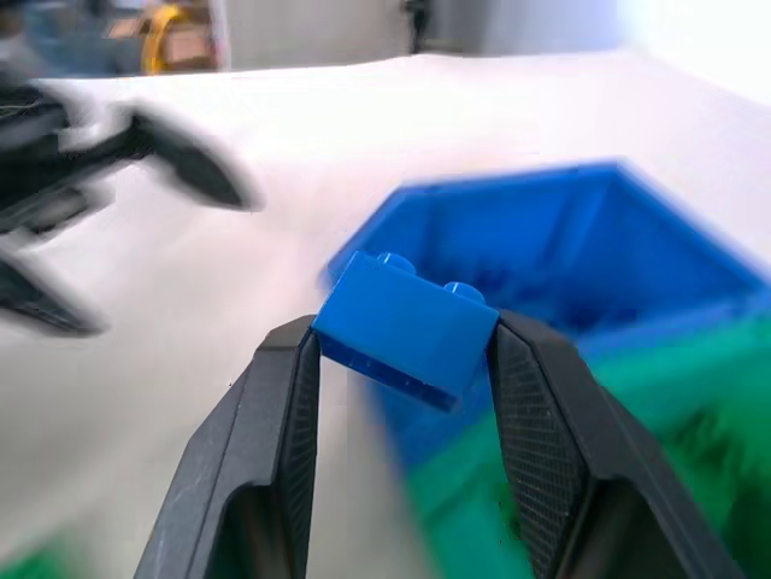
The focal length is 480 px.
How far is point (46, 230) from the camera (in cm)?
19.6
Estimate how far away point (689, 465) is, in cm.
19.8
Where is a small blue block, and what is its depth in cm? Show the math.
Location: (404, 327)
Edges: (331, 291), (481, 360)
Span in pixels = √((481 - 331)² + (360 - 291)²) = 165 px
Physical span ≈ 3.2 cm
Depth = focal length · physical span / span in pixels = 480 · 3.2 / 165 = 9.3 cm
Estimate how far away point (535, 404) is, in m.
0.07
